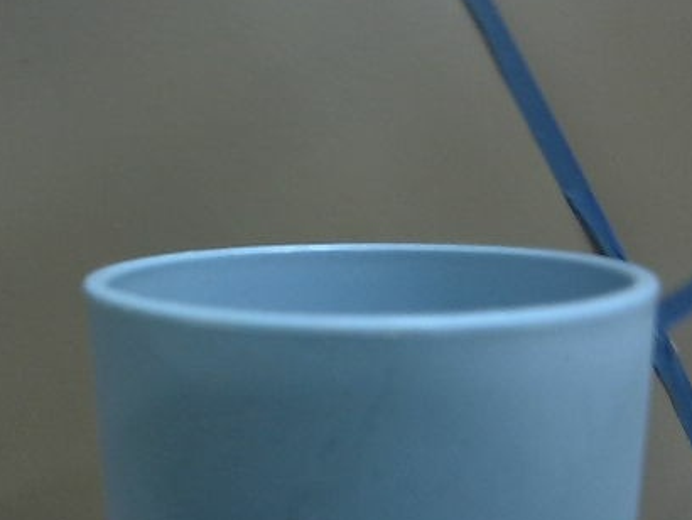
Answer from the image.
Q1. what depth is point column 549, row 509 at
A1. around 13 centimeters

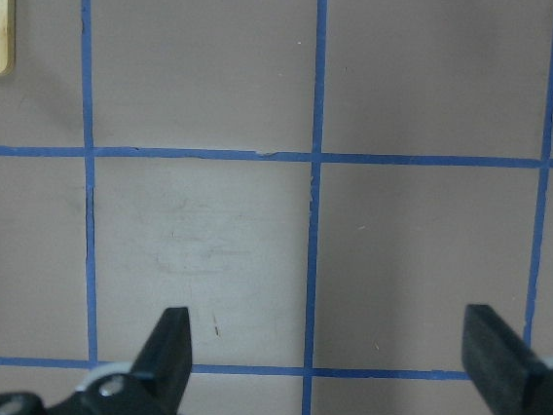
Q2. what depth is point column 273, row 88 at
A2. around 47 centimeters

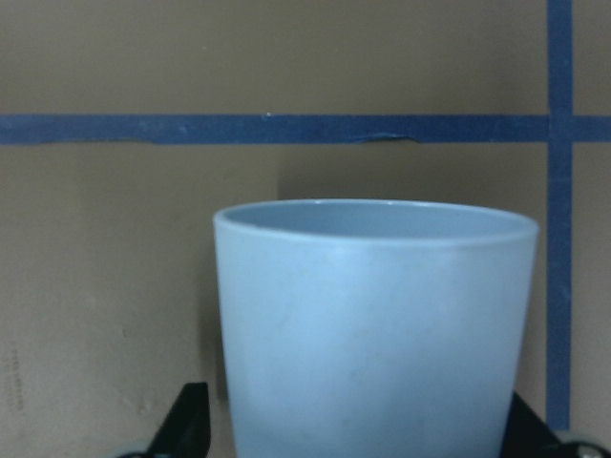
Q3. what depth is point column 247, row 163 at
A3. around 15 centimeters

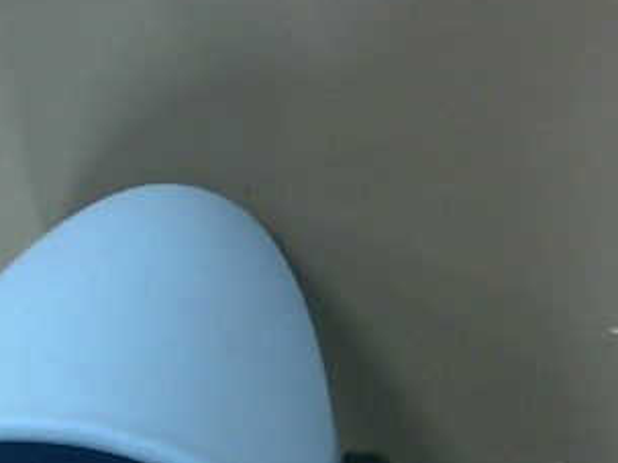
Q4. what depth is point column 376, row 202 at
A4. around 20 centimeters

